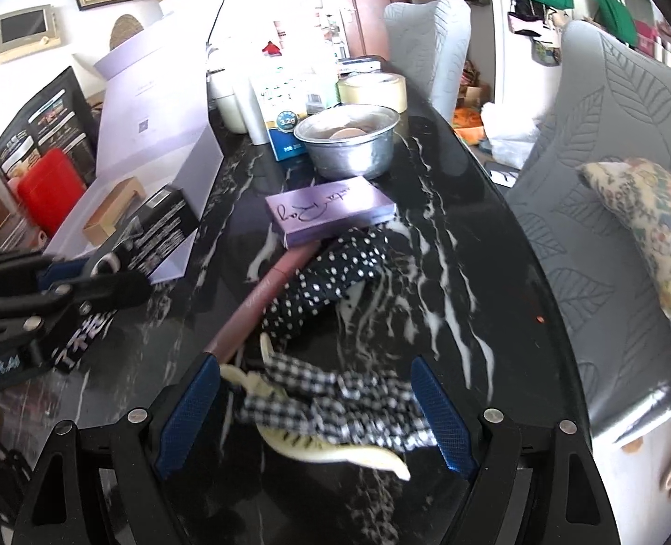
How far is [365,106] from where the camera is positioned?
0.266 metres

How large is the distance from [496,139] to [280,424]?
74.21 inches

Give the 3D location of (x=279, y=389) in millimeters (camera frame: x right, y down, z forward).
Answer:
(-25, 54, 123)

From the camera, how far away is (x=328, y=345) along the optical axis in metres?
0.166

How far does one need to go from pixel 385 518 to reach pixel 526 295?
15.8 cm

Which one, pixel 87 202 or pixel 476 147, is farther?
pixel 476 147

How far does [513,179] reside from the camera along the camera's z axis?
3.856 feet

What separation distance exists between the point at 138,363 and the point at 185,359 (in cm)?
4.7

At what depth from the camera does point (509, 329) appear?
0.151 metres

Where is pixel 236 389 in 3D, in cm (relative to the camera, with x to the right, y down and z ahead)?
(-5.9, 7.0, 15.5)

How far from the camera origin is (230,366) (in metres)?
0.150

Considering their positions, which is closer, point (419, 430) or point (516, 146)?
point (419, 430)

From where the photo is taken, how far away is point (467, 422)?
69mm

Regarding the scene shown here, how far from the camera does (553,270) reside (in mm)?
289

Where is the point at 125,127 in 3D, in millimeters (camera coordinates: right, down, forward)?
(-330, -235, 325)

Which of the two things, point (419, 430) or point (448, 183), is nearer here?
point (419, 430)

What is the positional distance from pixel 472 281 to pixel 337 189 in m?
0.126

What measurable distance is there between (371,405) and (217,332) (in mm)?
119

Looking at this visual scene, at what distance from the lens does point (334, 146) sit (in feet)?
0.721

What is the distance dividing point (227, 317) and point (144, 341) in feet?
0.256

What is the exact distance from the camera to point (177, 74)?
31.9cm

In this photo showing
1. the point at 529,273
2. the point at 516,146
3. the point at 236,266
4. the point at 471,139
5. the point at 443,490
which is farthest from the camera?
the point at 471,139

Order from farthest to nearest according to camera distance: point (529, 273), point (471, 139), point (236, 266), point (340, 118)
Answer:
point (471, 139) > point (340, 118) > point (236, 266) > point (529, 273)
